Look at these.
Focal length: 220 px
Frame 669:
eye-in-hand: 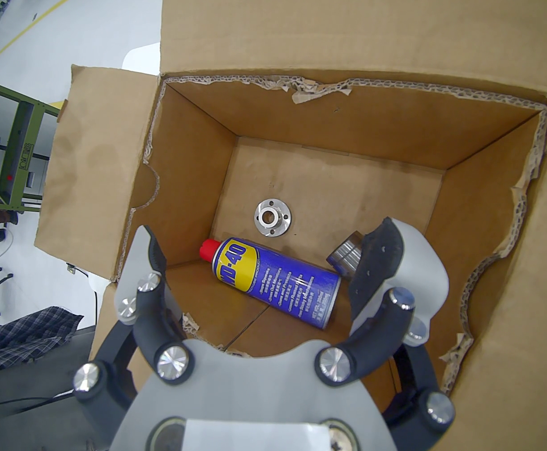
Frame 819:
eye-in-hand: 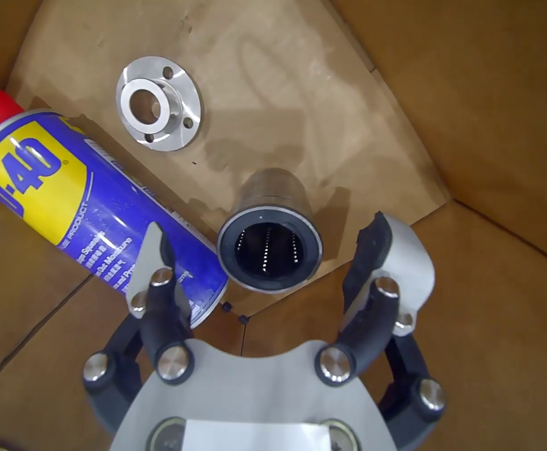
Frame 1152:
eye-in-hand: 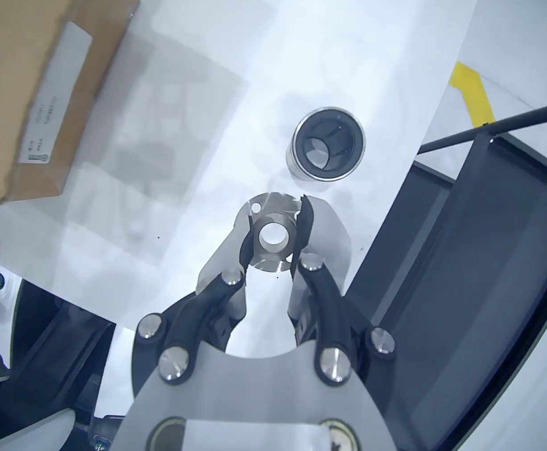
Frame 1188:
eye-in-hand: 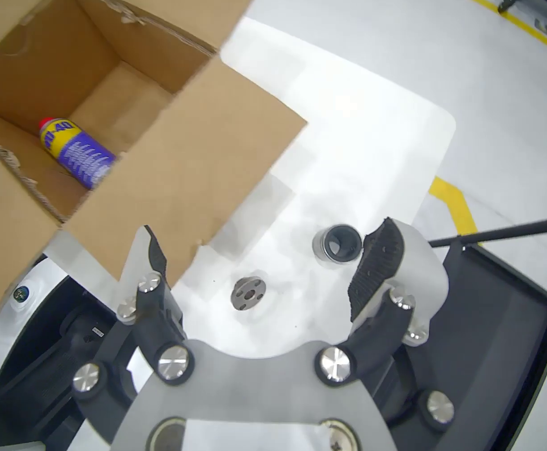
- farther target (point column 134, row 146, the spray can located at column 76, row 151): the spray can located at column 76, row 151
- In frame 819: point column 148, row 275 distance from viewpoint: 8.3 centimeters
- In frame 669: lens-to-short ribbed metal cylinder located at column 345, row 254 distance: 24.6 centimeters
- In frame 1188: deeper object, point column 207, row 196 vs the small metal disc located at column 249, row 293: the small metal disc located at column 249, row 293
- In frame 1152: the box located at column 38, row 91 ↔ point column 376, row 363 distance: 28.9 centimeters
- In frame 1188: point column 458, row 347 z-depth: 52.4 centimeters
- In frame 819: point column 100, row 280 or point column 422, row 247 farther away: point column 100, row 280
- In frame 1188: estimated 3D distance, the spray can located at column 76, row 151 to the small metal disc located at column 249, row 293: 33.7 centimeters
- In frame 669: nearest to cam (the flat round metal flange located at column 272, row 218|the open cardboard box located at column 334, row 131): the open cardboard box
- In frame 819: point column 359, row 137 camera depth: 13.9 centimeters
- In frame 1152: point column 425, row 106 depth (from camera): 21.2 centimeters
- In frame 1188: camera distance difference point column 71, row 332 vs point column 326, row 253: 32.2 centimeters
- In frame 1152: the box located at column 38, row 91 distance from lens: 14.8 centimeters
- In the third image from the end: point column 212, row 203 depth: 16.7 centimeters
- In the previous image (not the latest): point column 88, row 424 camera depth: 58.1 centimeters
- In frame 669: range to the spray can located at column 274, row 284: 25.7 centimeters
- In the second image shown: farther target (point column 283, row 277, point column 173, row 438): point column 283, row 277
